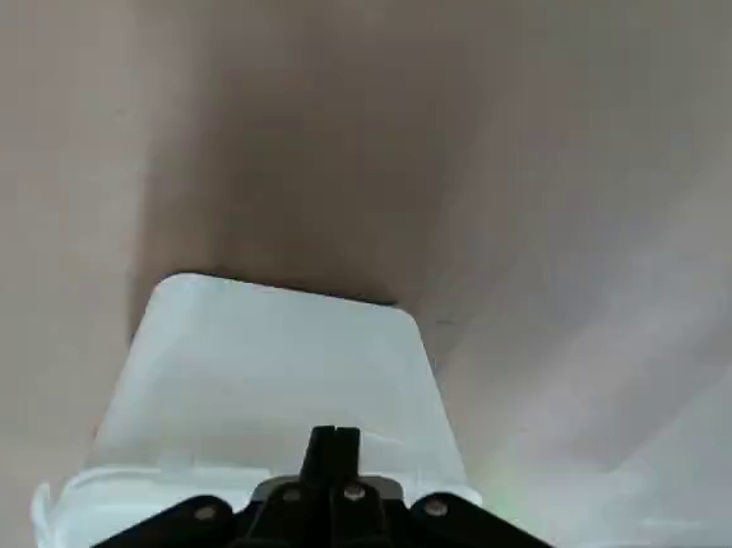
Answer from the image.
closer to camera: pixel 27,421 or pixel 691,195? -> pixel 691,195
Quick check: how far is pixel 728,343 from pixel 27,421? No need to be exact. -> 44 centimetres
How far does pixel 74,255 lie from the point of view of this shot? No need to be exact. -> 22 centimetres
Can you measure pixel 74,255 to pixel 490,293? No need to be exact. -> 20 centimetres
